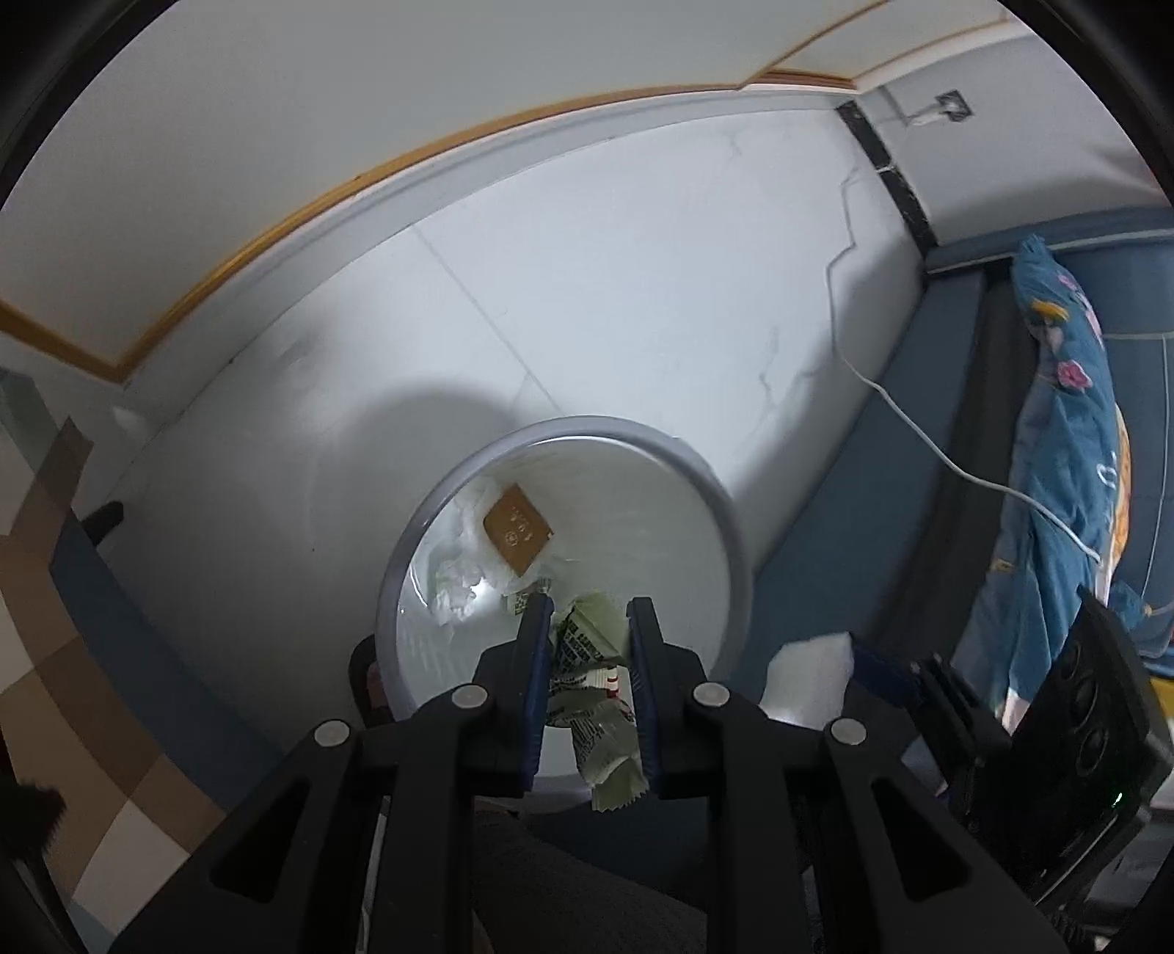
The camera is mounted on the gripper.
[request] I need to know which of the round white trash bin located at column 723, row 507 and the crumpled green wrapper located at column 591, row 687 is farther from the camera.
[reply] The round white trash bin
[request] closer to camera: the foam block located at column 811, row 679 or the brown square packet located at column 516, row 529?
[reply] The foam block
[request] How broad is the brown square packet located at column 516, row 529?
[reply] 49 millimeters
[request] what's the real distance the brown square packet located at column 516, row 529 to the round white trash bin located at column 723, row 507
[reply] 200 millimeters
